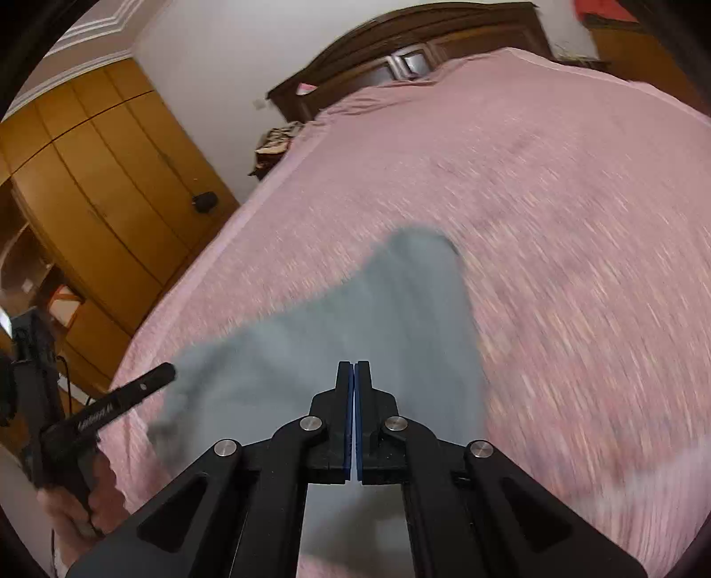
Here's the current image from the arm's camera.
Of the point at 284,394 and the point at 177,122, which sits deeper in the scene?
(A) the point at 284,394 (B) the point at 177,122
(B) the point at 177,122
What distance separates the point at 213,122 from the camera?
(A) 2.995 m (B) 1.094 m (C) 4.956 m (D) 1.810 m
(D) 1.810 m
Straight-line distance, the point at 201,337 to the point at 213,122?
(A) 4.386 m (B) 2.459 m
(B) 2.459 m
what is distance between the point at 284,394 and the point at 177,122
(A) 4.863 m (B) 2.856 m
(B) 2.856 m
Which has more distance from the camera: the point at 233,97 or the point at 341,263?
(A) the point at 233,97 (B) the point at 341,263
(A) the point at 233,97
